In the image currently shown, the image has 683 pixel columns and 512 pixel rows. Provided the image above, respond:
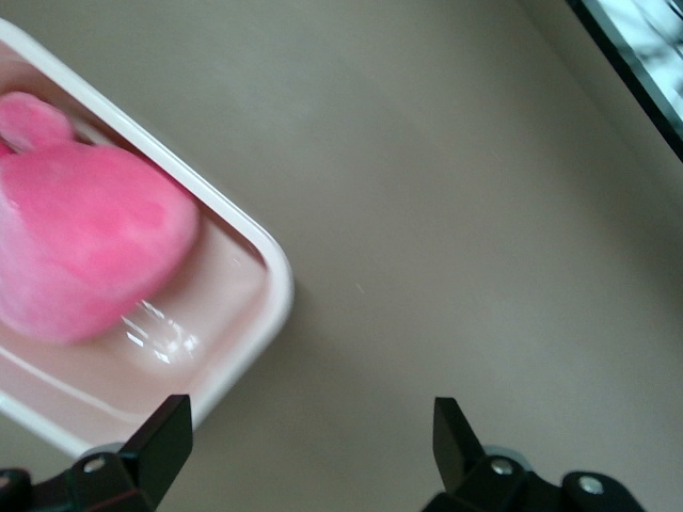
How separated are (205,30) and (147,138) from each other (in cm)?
19.7

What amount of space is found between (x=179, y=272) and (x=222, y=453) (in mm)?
226

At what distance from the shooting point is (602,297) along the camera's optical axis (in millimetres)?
519

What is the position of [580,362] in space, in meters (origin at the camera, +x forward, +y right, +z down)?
(0.526, 0.303, 0.134)

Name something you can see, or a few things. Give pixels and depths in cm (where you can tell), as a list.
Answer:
- toy (91, 240)
- tub (256, 320): 34.5 cm

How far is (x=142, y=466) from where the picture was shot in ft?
0.37

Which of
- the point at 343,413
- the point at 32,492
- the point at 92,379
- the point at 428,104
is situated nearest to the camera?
the point at 32,492

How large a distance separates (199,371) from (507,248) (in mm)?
380

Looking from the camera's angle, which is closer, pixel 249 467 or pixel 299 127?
pixel 299 127

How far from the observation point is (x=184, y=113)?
0.44m

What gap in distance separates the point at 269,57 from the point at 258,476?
485 mm

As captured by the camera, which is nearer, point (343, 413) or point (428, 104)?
point (428, 104)

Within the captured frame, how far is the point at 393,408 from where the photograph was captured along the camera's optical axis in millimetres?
505

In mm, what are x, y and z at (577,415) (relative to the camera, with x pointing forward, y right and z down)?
(534, 305, 206)

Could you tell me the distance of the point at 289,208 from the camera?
46.4 centimetres

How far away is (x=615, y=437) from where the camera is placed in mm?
544

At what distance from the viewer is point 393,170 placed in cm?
47.2

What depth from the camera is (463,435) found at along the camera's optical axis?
0.12m
